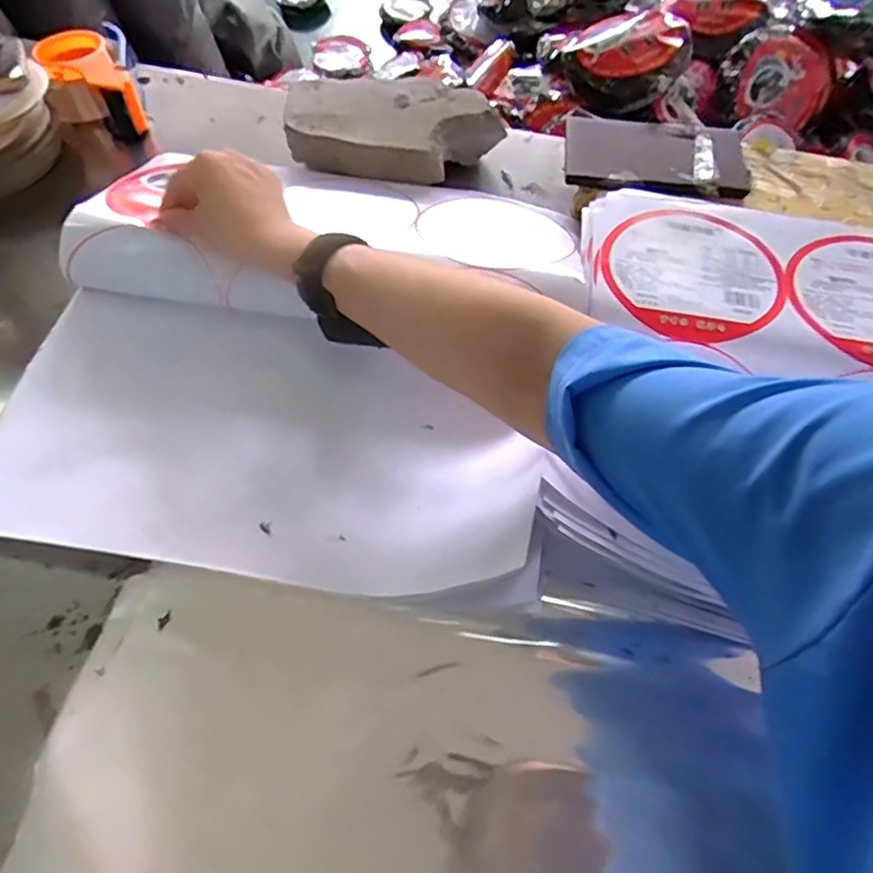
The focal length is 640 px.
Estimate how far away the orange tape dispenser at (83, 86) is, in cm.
72.6
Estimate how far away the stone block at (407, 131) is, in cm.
69.3
